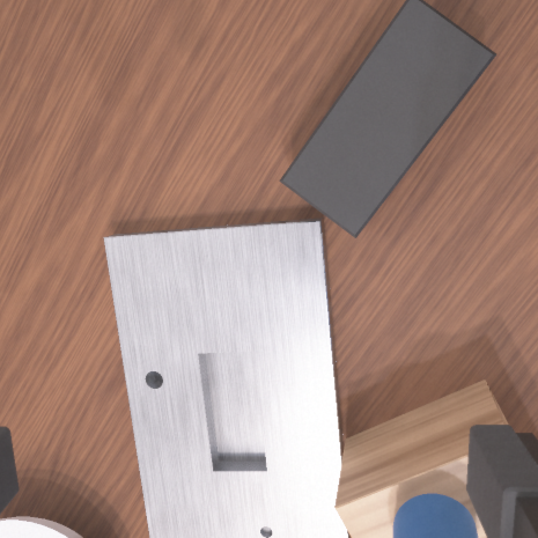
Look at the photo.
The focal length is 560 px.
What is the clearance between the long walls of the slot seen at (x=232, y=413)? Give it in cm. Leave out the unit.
3
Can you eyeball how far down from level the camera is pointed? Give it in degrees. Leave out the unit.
73
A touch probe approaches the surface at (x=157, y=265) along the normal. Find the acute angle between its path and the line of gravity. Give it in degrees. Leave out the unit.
0
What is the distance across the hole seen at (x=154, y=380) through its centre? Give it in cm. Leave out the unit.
1
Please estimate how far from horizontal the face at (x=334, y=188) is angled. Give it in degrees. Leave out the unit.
0
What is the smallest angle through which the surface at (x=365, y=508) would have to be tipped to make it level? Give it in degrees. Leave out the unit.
0
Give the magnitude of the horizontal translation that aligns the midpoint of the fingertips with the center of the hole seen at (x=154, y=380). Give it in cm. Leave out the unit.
10
